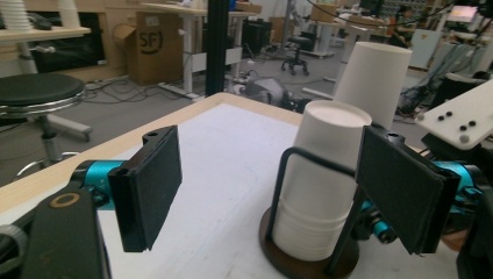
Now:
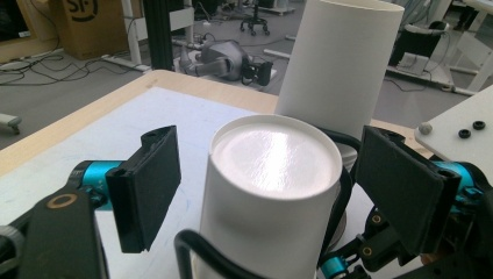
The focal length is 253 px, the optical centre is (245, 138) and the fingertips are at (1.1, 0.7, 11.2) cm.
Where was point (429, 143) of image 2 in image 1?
[423, 125]
